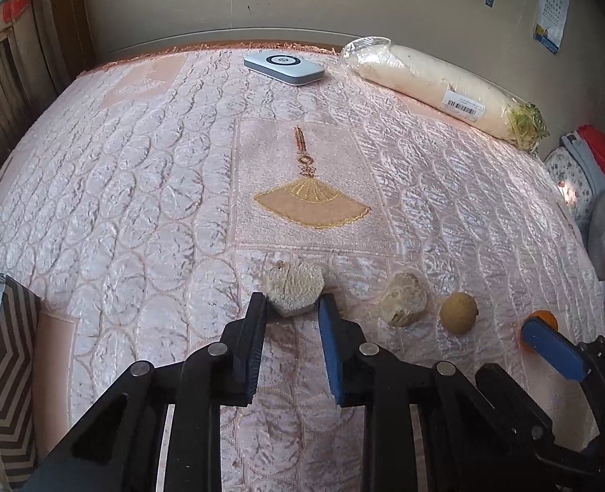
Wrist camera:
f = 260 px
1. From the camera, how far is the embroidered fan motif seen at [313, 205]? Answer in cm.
Approximately 17 cm.
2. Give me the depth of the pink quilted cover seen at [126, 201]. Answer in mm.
Approximately 149 mm.
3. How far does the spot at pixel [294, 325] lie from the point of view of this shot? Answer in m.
Approximately 0.13 m.
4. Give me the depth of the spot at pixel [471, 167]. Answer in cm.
Approximately 22 cm.
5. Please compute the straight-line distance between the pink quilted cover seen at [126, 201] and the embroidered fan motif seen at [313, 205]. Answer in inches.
Approximately 5 in.
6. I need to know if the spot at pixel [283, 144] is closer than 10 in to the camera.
Yes.
